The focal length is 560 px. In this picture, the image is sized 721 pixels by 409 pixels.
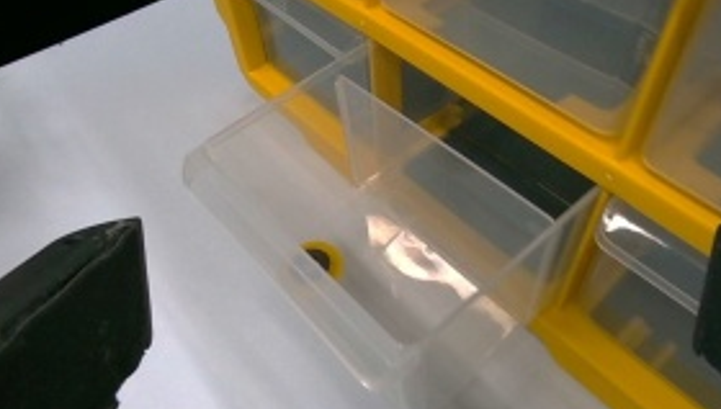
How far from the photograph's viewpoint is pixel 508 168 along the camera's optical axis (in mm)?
226

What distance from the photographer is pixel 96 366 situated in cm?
7.3

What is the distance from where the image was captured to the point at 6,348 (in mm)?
57

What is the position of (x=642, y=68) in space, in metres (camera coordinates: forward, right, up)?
(0.155, 0.079, 0.038)

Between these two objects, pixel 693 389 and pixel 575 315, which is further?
pixel 575 315

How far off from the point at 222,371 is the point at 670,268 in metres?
0.20

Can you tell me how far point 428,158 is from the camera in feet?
0.74

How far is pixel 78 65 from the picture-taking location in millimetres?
434

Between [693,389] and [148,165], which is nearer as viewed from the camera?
[693,389]

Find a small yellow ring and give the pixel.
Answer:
(320, 261)

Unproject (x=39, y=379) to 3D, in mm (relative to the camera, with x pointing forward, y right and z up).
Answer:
(63, -36, -19)

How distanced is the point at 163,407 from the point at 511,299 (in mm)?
168

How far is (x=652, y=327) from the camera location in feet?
0.71

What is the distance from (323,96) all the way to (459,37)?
0.223 feet

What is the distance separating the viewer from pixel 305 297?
0.18 m

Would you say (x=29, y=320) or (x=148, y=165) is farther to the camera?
(x=148, y=165)

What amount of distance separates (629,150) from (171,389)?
0.22 metres

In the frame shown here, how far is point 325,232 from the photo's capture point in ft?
1.02
